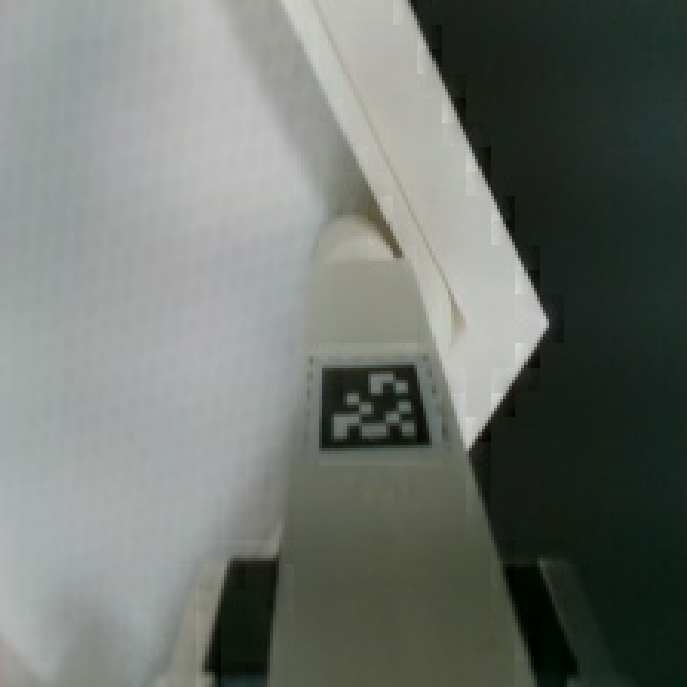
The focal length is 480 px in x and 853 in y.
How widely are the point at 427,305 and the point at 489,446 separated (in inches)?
2.43

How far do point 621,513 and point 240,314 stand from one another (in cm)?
17.0

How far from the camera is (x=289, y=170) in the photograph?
0.174 meters

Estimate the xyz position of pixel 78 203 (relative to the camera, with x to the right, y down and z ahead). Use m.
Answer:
(-0.094, -0.026, 0.169)

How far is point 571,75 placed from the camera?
179 millimetres

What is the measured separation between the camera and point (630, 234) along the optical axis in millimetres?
192

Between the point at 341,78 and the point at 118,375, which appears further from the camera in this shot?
the point at 118,375

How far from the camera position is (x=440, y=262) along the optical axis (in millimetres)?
157

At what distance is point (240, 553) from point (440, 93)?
0.127m

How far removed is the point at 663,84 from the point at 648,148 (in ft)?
0.046

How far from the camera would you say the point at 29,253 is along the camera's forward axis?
6.70 inches

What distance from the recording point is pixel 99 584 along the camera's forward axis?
0.194 metres

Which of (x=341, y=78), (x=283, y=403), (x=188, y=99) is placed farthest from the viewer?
(x=283, y=403)

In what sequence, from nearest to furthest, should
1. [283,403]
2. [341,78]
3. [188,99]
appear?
[341,78]
[188,99]
[283,403]

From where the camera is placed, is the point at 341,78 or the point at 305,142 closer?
the point at 341,78

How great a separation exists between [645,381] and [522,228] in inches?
2.70

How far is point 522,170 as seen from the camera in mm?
183

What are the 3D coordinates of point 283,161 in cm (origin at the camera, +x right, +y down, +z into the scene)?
(-2.3, -3.6, 17.3)

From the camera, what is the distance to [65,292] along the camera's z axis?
17.4 cm

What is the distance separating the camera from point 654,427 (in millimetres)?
208

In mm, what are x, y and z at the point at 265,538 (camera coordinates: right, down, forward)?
(-34, 46, 198)

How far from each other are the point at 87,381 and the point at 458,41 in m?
0.152
